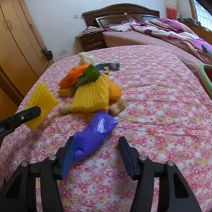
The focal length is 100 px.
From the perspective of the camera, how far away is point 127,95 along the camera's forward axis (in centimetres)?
17.9

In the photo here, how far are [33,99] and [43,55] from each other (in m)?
1.557

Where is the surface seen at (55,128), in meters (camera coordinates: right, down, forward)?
(-0.094, 0.040, 0.164)

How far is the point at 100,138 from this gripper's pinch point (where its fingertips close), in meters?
0.010

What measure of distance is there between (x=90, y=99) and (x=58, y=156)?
0.300 feet

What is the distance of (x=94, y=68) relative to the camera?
174mm

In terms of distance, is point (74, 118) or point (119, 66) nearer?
point (74, 118)

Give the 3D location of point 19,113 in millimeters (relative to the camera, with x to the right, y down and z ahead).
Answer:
(-127, 9, 107)

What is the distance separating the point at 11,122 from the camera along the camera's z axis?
0.079 metres

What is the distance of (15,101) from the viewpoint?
0.457 metres

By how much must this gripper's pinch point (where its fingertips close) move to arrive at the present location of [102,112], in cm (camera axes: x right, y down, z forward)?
(0.6, -3.7, 1.0)

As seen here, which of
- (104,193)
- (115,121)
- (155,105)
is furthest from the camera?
(155,105)

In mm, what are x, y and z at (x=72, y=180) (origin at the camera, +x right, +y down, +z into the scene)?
(-43, 98, 100)

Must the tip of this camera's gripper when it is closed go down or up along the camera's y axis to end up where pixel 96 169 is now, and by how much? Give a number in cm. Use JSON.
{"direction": "down", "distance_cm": 3.5}

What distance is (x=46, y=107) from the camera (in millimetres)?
154

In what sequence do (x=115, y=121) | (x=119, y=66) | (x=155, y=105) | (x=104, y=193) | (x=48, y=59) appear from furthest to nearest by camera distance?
(x=48, y=59), (x=119, y=66), (x=155, y=105), (x=115, y=121), (x=104, y=193)

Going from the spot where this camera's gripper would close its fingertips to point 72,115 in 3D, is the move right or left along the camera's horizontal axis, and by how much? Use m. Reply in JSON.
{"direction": "left", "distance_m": 0.051}

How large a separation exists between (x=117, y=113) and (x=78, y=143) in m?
0.073

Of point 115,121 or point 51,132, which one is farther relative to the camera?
point 51,132

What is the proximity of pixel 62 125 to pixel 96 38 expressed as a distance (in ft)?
5.946

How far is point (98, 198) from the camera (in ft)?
0.265

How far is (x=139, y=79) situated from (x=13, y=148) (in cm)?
33.9

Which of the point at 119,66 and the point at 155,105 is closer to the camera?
the point at 155,105

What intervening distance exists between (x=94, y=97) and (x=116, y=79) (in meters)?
0.100

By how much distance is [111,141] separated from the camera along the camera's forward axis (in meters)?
0.130

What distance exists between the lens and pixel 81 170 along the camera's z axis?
10.9 cm

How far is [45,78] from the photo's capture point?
1.115 ft
